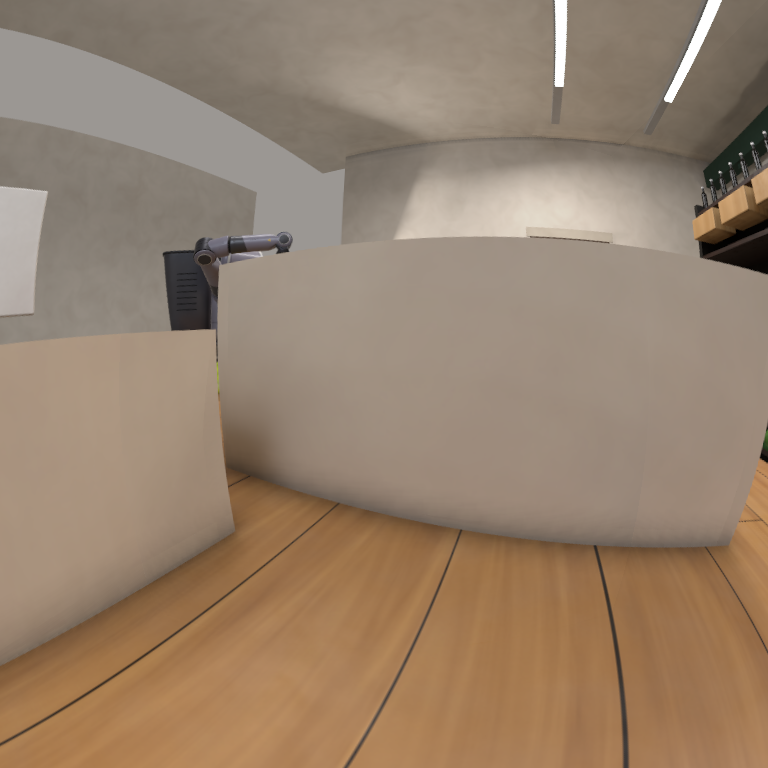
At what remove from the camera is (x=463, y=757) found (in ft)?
0.27

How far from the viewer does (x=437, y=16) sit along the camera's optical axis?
64.92 inches

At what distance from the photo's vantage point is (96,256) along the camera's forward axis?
125.91 inches

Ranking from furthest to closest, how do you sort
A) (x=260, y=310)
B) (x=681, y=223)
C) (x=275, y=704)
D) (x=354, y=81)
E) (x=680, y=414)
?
(x=681, y=223) > (x=354, y=81) > (x=260, y=310) > (x=680, y=414) > (x=275, y=704)

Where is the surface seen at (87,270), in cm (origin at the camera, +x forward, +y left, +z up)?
(311.5, 399.6, 153.0)

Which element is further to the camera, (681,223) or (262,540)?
(681,223)

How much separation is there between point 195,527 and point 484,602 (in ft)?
0.74

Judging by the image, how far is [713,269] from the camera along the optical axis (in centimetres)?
17.2

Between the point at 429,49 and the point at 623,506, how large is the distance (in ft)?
12.81

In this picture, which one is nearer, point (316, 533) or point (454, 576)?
point (454, 576)

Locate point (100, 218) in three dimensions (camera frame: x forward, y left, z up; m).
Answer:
(3.097, 3.933, 2.296)

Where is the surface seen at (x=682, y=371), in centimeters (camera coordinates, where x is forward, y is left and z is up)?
(19.8, -24.2, 1.0)

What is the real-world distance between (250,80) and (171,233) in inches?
111.76

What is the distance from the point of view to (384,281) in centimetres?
28.7

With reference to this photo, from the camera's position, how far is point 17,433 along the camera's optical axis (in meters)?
0.10

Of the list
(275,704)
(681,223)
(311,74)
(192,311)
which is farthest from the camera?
(681,223)

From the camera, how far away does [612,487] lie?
0.23 metres

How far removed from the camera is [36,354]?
0.365 ft

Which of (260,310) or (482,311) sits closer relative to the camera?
(482,311)

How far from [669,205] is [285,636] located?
5485 mm

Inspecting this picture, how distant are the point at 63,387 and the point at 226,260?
1.45 m

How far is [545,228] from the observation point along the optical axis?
373.8cm

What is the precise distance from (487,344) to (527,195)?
4.68 meters
